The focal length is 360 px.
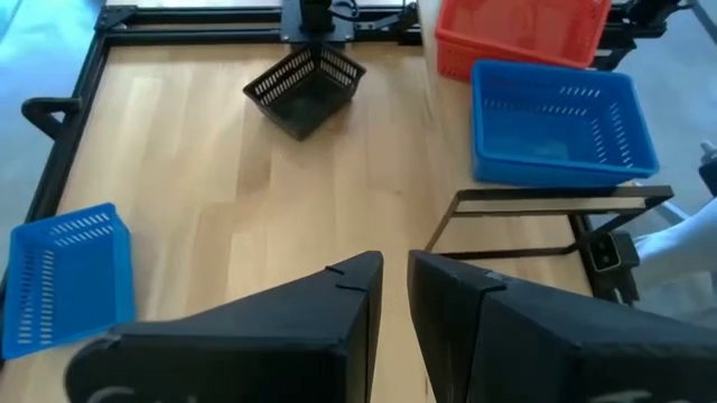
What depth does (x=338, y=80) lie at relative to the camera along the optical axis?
2.082 ft

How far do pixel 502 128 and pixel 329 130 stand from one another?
0.943 ft

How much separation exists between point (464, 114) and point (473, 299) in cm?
37.3

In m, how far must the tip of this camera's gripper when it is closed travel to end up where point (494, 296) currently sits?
0.050

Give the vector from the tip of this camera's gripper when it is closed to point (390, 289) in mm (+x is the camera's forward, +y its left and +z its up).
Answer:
(366, -27, -93)

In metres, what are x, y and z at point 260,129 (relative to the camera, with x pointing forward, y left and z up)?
(0.593, 0.166, 0.123)

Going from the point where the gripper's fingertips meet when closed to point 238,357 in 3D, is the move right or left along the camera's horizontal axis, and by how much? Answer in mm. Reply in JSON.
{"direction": "left", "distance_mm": 22}

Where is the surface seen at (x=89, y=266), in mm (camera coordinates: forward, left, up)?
(474, 360, -83)

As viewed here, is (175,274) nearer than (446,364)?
No

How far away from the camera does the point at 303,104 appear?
0.616 m

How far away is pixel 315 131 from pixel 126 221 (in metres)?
0.306

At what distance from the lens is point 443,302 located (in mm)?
72

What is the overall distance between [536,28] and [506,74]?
0.314 ft

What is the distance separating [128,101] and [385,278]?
1.727ft

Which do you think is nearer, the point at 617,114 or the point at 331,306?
the point at 331,306

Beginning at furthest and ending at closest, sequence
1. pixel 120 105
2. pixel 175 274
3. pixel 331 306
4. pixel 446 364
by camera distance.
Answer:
pixel 120 105
pixel 175 274
pixel 446 364
pixel 331 306

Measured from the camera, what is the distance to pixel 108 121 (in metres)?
0.591

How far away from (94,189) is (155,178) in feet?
0.282

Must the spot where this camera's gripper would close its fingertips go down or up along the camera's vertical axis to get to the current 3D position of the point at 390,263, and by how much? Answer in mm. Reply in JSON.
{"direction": "down", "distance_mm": 62}

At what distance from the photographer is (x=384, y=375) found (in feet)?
1.405

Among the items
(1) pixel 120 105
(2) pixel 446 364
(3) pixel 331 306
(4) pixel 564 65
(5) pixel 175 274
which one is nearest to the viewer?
(3) pixel 331 306

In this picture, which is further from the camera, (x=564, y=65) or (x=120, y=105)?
(x=120, y=105)

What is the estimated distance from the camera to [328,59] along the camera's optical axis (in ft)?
2.049

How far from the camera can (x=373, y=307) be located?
0.069m

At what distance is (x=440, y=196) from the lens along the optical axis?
54.5 centimetres

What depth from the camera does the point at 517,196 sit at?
34.2 cm

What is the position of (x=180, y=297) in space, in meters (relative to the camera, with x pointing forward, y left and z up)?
(0.459, 0.230, -0.119)
